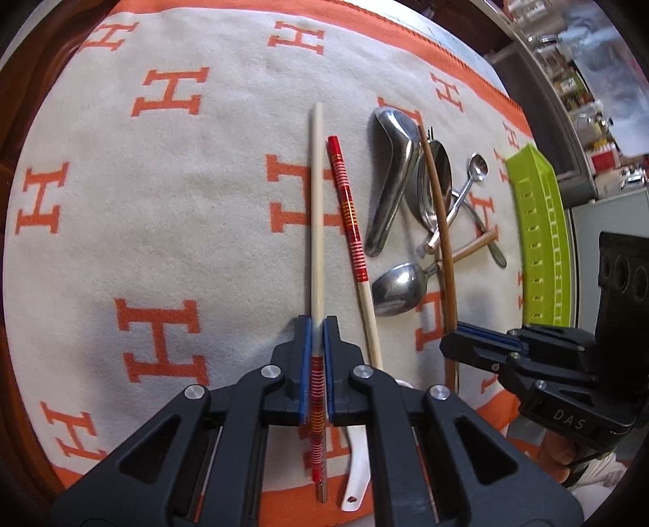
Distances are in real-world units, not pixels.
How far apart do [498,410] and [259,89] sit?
375 mm

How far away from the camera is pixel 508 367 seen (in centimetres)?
9.4

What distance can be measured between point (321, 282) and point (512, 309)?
22.7cm

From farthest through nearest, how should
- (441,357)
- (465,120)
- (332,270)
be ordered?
(465,120) → (441,357) → (332,270)

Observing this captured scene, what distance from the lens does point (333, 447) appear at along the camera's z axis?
0.122 m

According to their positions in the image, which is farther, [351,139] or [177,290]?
[351,139]

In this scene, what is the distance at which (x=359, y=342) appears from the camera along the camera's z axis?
136 millimetres

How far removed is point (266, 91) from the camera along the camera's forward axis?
5.22 inches

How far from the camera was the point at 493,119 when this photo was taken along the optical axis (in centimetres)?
24.8

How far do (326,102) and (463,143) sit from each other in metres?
0.148

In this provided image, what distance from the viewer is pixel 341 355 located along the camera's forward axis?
0.303 ft

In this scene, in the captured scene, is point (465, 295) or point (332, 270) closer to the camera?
point (332, 270)

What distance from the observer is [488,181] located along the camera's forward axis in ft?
0.684

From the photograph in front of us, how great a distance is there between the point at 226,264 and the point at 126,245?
0.177 ft

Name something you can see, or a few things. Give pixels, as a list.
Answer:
- white ceramic spoon (357, 478)

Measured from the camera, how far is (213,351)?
0.108 meters

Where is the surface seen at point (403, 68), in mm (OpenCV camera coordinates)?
(85, -186, 187)

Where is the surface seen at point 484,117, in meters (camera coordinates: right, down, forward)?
(0.217, -0.179, 0.235)
